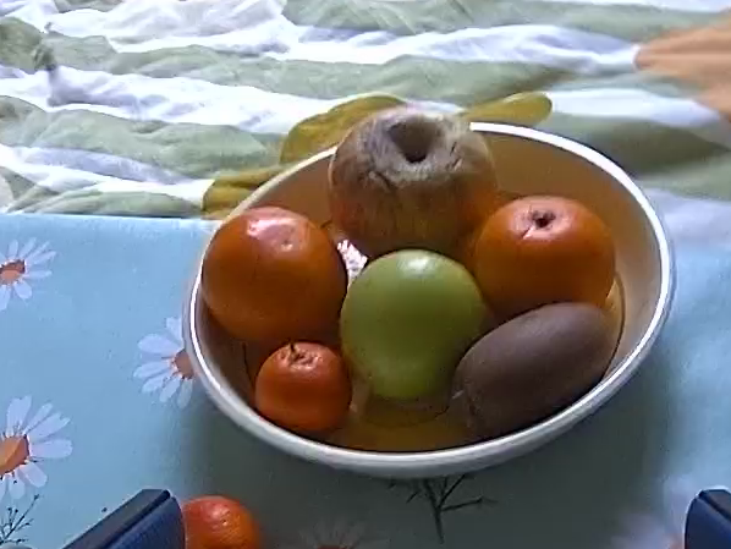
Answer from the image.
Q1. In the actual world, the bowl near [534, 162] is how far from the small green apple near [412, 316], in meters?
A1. Roughly 0.129 meters in a straight line.

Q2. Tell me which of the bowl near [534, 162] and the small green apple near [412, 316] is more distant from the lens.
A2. That's the bowl.

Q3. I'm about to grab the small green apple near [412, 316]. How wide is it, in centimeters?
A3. My estimate is 4.9 centimeters.

